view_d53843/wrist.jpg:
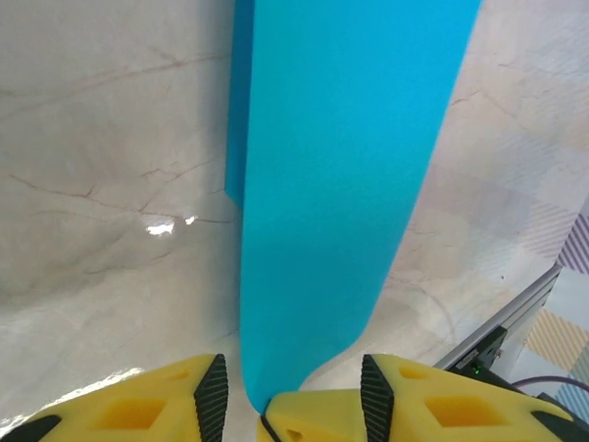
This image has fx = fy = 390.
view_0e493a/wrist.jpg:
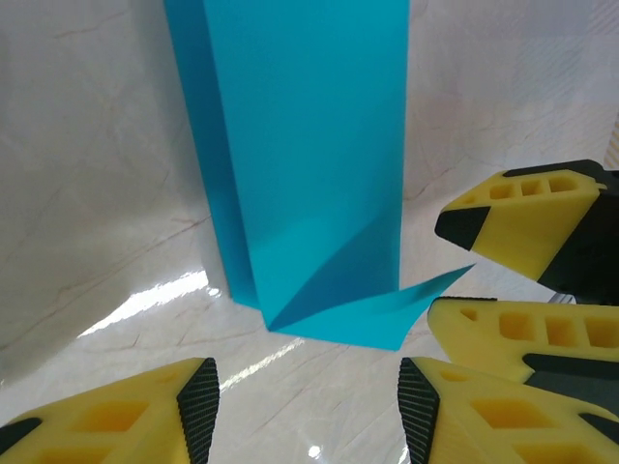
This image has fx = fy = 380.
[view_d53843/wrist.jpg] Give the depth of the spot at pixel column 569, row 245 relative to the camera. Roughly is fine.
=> About 0.60 m from the camera.
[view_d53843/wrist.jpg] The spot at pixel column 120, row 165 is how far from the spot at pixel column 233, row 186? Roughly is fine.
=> About 0.04 m, straight-line.
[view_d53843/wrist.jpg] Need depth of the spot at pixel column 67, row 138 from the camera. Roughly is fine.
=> Somewhere near 0.09 m.
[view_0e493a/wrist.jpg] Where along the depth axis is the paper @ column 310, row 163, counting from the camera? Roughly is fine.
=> Depth: 0.13 m.
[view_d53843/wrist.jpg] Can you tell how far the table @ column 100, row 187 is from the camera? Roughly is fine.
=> Around 0.10 m.
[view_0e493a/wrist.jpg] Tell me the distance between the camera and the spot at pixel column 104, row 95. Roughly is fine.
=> Somewhere near 0.09 m.
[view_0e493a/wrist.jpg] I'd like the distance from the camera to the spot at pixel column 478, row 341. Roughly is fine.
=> Approximately 0.12 m.
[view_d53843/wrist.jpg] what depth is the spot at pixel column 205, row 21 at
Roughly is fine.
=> Close to 0.10 m.
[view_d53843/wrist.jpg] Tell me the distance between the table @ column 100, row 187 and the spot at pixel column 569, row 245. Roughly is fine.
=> Looks like 0.70 m.
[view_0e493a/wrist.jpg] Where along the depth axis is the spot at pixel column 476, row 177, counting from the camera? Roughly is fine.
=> The spot at pixel column 476, row 177 sits about 0.24 m away.
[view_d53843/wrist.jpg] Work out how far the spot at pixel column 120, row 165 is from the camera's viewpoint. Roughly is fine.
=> Estimated at 0.10 m.
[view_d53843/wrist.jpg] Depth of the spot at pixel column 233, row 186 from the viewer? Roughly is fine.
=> Approximately 0.12 m.
